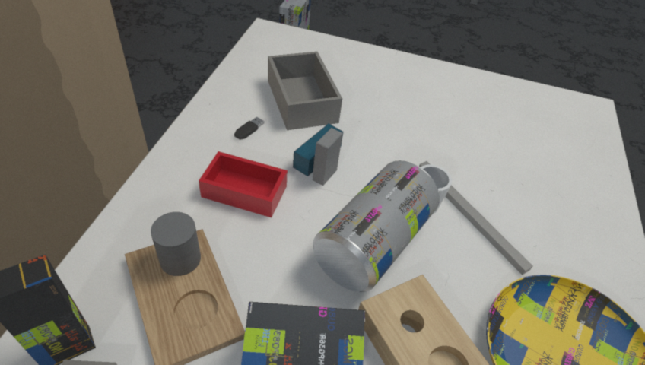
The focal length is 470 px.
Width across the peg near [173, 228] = 3.6 centimeters
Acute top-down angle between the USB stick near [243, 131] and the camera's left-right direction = 53 deg
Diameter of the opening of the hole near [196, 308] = 3.6 centimeters
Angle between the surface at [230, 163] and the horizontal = 90 deg
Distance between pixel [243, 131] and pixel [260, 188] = 8.7 centimeters
